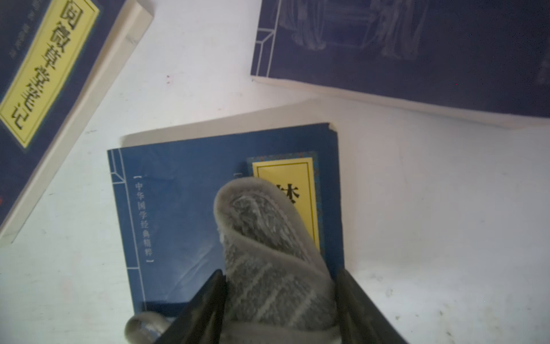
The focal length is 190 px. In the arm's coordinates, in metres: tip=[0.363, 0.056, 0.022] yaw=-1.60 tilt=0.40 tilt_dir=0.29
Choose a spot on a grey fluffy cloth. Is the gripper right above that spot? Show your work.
Grey fluffy cloth: at (278, 240)
Where the gripper would land: (276, 281)
Offset right in the picture ~ 0.001 m
Offset up in the picture ~ 0.020 m
Picture right, in the arm's axes = (cos(yaw), sin(yaw)) = (cos(-1.60), sin(-1.60)) = (-0.029, -1.000)
Picture up, in the arm's axes = (-sin(yaw), cos(yaw)) = (1.000, -0.029)
Move = offset right * picture right + offset up * picture up = 0.001 * (-0.029, -1.000) + 0.020 * (1.000, -0.029) = (0.020, -0.002) m
Goal = tip + move = (0.363, 0.056) + (0.020, -0.002) = (0.383, 0.054) m
Length of the move = sqrt(0.020**2 + (-0.002)**2) = 0.02010 m
Lined up (within 0.02 m)? 0.02010 >= 0.02, so no
